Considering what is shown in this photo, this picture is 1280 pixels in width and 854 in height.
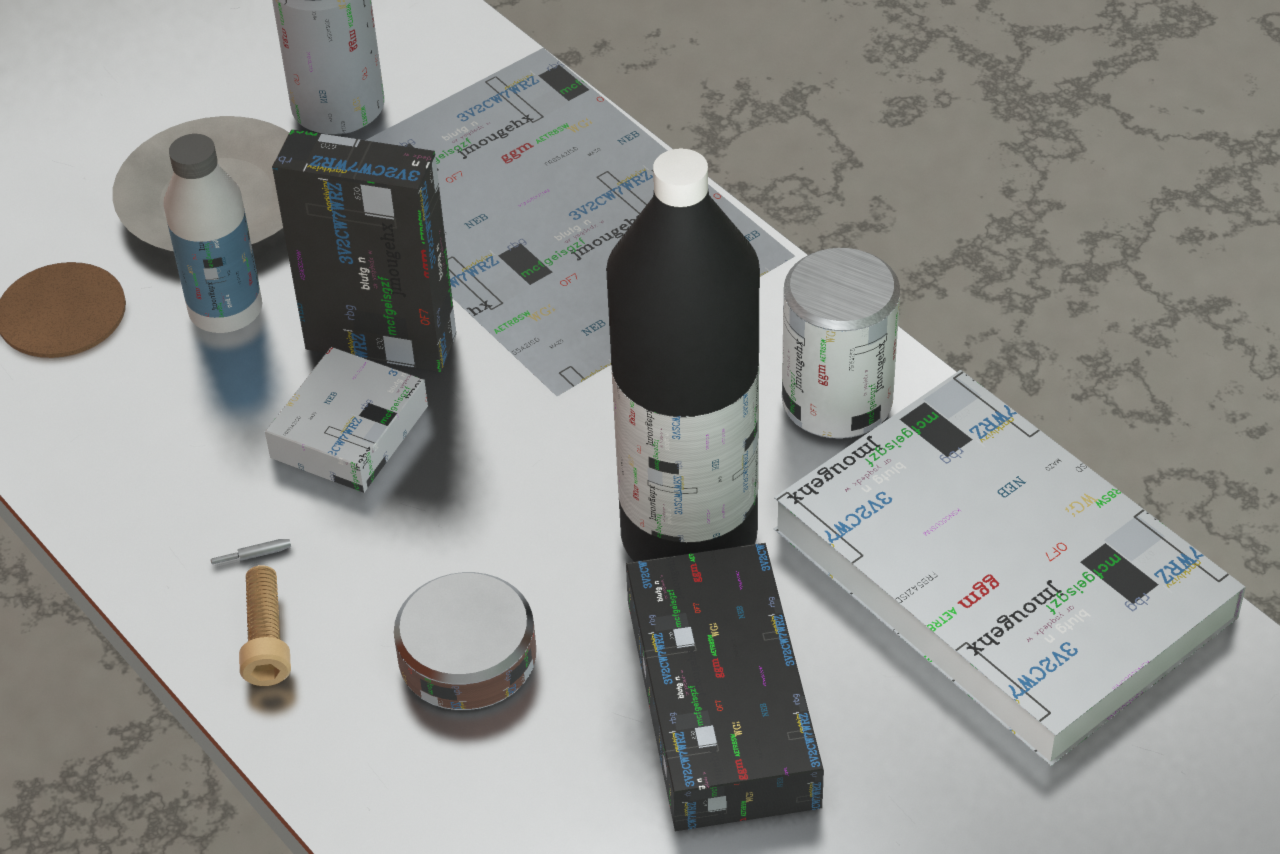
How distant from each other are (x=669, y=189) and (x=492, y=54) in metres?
0.592

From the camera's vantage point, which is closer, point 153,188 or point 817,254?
point 817,254

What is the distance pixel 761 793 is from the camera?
1475mm

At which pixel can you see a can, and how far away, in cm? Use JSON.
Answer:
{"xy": [465, 640], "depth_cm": 154.4}

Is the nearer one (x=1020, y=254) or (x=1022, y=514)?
(x=1022, y=514)

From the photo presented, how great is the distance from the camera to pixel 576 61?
339.9 centimetres

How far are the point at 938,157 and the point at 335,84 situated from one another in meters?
1.516

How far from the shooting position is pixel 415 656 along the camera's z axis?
5.043 feet

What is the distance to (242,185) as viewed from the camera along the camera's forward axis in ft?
6.122

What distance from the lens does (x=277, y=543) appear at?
1.634m

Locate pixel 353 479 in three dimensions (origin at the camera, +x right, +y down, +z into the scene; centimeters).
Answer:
(-18.6, 3.4, 166.4)

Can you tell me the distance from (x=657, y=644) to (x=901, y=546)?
0.171 meters

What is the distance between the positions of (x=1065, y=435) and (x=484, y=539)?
4.656 ft

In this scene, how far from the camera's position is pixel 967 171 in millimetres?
3234

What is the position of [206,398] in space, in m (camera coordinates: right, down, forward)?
(-0.292, -0.019, 1.731)

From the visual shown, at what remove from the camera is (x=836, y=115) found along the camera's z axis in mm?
3312

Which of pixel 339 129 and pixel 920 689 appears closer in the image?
pixel 920 689

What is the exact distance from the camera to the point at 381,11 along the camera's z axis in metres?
2.001
